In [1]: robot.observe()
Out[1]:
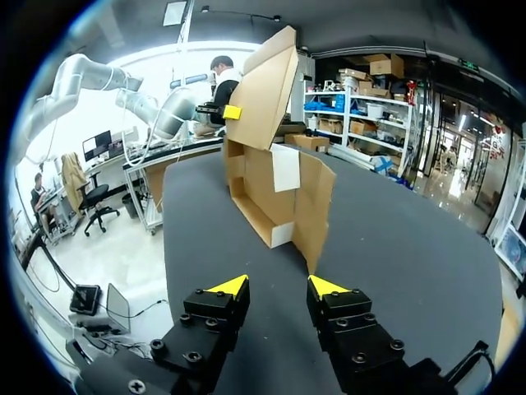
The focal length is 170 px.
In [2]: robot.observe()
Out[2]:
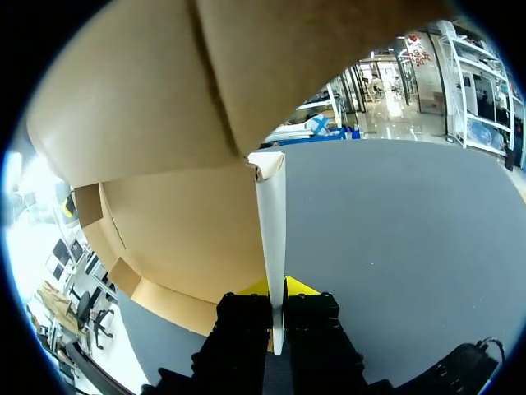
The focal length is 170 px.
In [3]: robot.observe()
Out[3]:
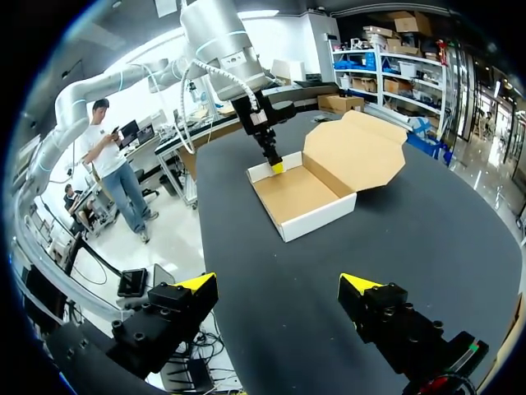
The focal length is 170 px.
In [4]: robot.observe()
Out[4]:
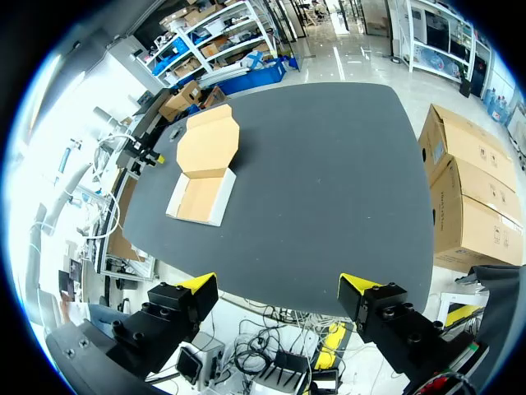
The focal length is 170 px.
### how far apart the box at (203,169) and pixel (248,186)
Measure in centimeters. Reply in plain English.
Between the box at (203,169) and pixel (248,186), the distance is 14.7 cm.

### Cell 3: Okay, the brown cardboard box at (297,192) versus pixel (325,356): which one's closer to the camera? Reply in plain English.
Between the brown cardboard box at (297,192) and pixel (325,356), the one more in the foreground is pixel (325,356).

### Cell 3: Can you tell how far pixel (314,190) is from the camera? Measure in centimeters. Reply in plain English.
The distance between the lens and pixel (314,190) is 35.9 cm.

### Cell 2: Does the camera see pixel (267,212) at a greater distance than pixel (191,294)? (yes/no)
no

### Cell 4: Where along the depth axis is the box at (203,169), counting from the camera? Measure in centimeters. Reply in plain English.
Along the camera's viewing axis, the box at (203,169) is 44.5 cm out.

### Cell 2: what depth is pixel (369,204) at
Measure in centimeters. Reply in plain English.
The camera sees pixel (369,204) at a depth of 23.7 cm.

